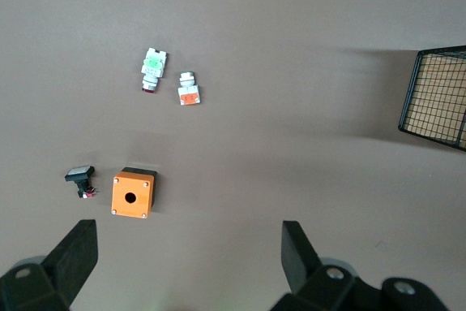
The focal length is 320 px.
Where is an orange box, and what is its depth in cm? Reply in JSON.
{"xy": [134, 184], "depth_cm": 59.8}
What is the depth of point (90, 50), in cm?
62.4
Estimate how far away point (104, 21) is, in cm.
61.4
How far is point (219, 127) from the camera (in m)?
0.636
